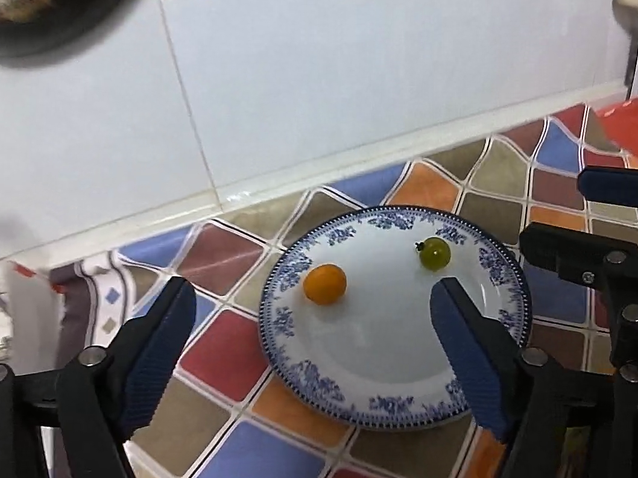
1. I'm wondering whether the small orange fruit at (325, 285) is less wide than 0.06 meters.
yes
2. I want the one farther from the camera, the blue-and-white plate at (365, 358) or the small orange fruit at (325, 285). Answer in a sentence.
The more distant is the small orange fruit.
